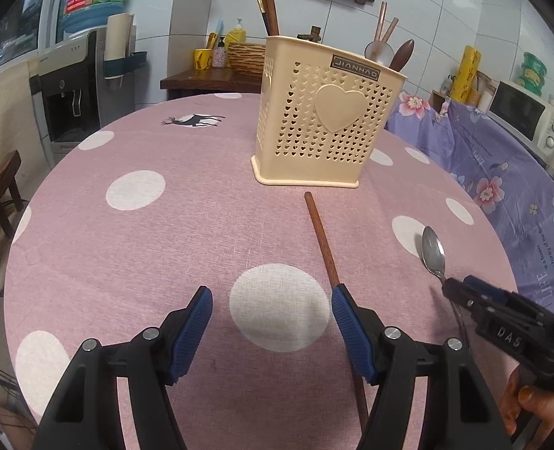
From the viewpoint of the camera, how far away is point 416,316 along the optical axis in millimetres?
158

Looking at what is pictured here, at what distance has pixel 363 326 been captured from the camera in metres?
0.076

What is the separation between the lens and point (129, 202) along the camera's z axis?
193 mm

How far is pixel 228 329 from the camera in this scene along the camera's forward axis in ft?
0.435

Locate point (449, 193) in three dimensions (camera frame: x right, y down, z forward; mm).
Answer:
(338, -64, 353)

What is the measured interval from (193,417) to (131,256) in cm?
12.6

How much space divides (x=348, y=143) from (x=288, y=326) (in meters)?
0.192

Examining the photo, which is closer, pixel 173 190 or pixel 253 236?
pixel 253 236

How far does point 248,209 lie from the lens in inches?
8.42

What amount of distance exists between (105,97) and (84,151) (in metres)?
0.532

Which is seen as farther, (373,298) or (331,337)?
(373,298)

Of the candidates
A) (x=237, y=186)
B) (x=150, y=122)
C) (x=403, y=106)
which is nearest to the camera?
(x=237, y=186)

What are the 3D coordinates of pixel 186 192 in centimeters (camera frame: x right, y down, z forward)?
(-9.2, -3.3, 21.7)

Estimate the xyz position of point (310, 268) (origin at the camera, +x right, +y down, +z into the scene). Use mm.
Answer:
(26, 34, 178)

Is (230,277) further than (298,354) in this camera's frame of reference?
Yes

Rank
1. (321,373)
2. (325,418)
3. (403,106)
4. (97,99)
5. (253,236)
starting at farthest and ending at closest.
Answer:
(403,106)
(97,99)
(253,236)
(321,373)
(325,418)

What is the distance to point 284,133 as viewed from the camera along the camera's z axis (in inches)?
8.14

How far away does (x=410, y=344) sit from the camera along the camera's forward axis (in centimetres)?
6.2

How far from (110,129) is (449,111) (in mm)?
1313

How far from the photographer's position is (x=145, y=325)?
0.120 metres

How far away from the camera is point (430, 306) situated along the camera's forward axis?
0.548 ft

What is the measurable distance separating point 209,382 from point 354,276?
13.6 centimetres

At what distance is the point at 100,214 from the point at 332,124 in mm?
246
